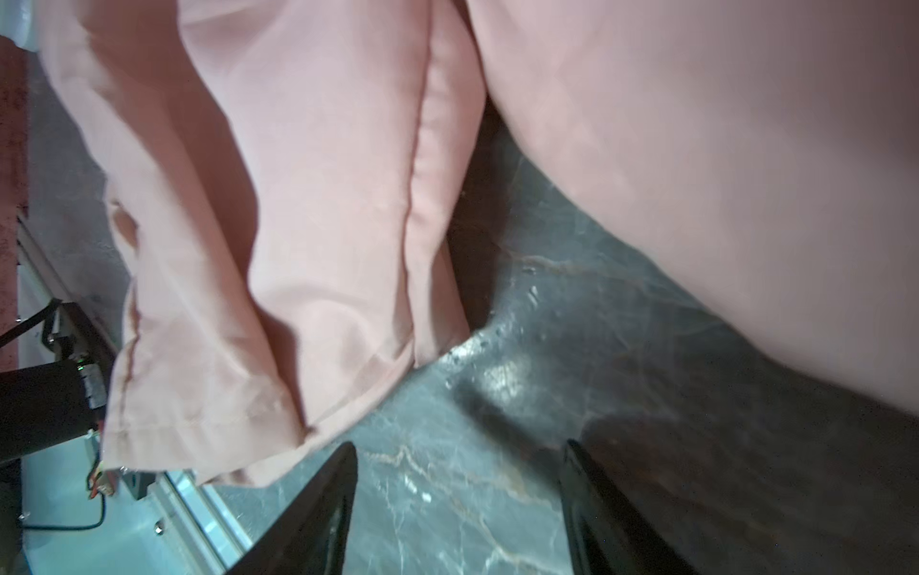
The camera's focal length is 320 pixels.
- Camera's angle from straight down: 28°
